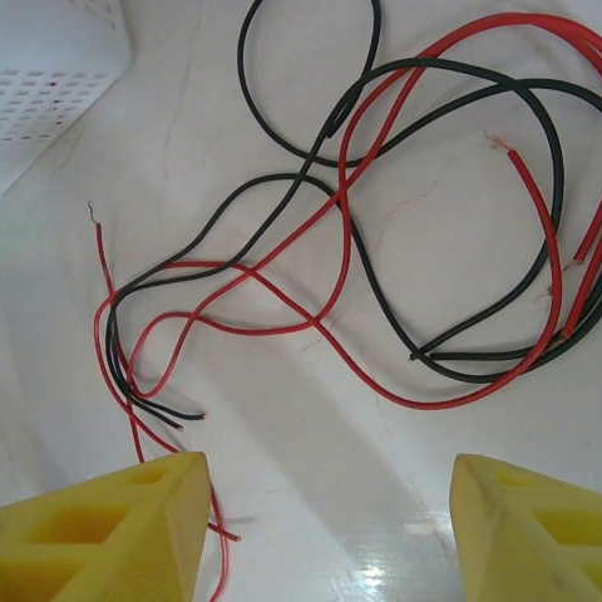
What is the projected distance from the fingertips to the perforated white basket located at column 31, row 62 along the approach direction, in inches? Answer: 8.6 inches forward.
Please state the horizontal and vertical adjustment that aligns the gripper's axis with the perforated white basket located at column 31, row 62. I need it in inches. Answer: Go 6.2 inches to the left and 2.7 inches up.
